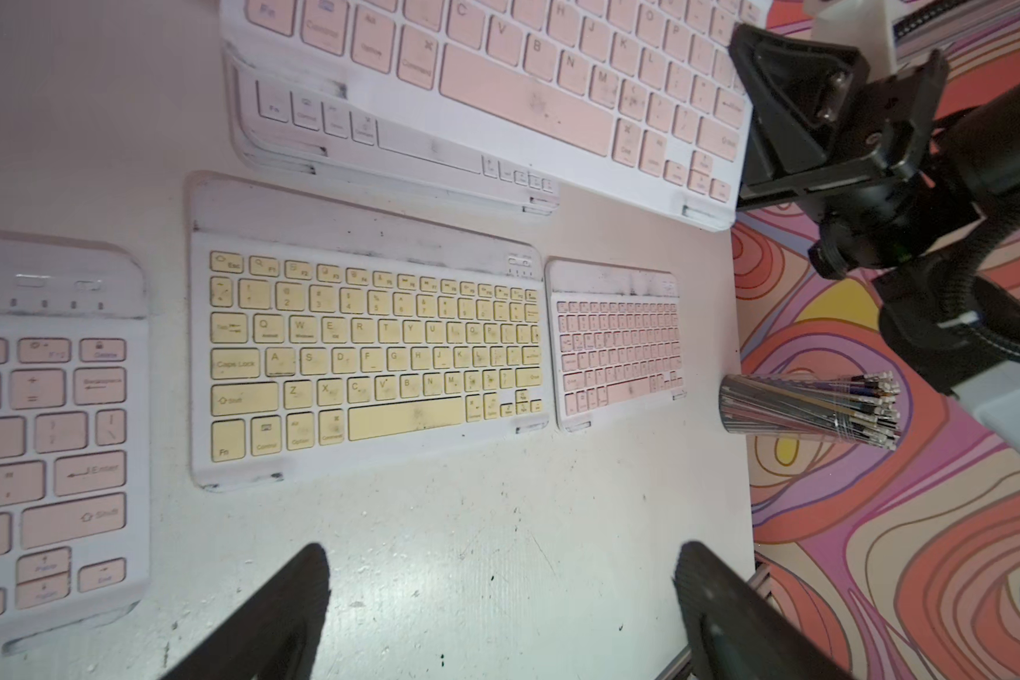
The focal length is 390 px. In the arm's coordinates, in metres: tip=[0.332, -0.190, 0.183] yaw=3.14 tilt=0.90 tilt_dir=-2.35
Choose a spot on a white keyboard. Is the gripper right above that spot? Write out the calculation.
White keyboard: at (41, 317)
Going straight down, the gripper lands at: (307, 472)
Offset right in the image ≈ -0.105 m
Offset up in the image ≈ 0.070 m
Image right, in the arm's axes = (cos(yaw), sin(yaw)) = (cos(3.14), sin(3.14)) = (-1.000, 0.002)
Image up, in the arm's axes = (-sin(yaw), cos(yaw)) = (-0.002, -1.000)
Move = offset right × image right + offset up × image up = -0.105 × (-1.000, 0.002) + 0.070 × (-0.002, -1.000) = (0.105, -0.070) m
Target = tip + move = (0.332, -0.190) + (0.105, -0.070) = (0.437, -0.260) m
Distance to move = √(0.105² + (-0.070)²) = 0.126 m
Lined up (within 0.02 m)? 0.126 ≥ 0.02, so no
